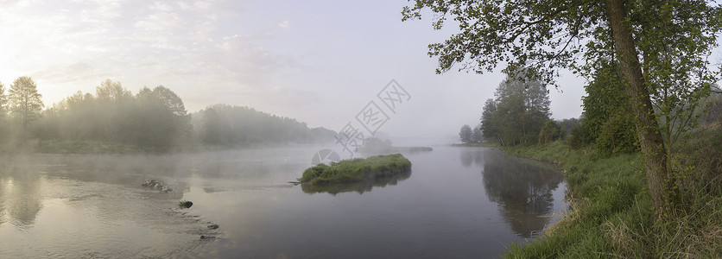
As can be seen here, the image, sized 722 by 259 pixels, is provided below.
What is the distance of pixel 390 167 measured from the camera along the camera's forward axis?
27.6 metres

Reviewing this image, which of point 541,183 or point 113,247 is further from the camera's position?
point 541,183

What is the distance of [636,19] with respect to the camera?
19.7ft

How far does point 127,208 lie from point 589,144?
30275mm

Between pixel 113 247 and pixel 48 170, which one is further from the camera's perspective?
pixel 48 170

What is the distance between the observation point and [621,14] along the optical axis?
5.46 m

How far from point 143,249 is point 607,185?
44.9 feet

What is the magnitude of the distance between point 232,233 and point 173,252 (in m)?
2.05

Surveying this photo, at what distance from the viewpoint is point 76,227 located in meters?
11.0

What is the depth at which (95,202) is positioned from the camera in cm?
1497

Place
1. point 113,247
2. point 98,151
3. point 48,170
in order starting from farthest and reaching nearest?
point 98,151
point 48,170
point 113,247

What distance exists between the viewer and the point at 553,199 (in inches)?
599

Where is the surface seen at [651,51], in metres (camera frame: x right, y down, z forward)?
(4.42, -1.19, 4.93)

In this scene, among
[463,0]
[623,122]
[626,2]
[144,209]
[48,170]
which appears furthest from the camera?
[48,170]

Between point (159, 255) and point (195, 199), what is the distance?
27.0ft

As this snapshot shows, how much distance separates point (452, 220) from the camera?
12.5 m

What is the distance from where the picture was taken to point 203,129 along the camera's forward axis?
77.2m

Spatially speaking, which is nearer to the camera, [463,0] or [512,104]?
[463,0]

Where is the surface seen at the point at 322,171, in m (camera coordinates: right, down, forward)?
(-2.70, 2.94, 22.77)

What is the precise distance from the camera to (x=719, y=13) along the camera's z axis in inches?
185

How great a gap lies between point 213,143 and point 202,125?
527cm

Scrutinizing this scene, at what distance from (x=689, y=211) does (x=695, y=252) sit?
1270 millimetres

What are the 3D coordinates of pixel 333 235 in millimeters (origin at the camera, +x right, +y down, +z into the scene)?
(-894, 3477, 10664)
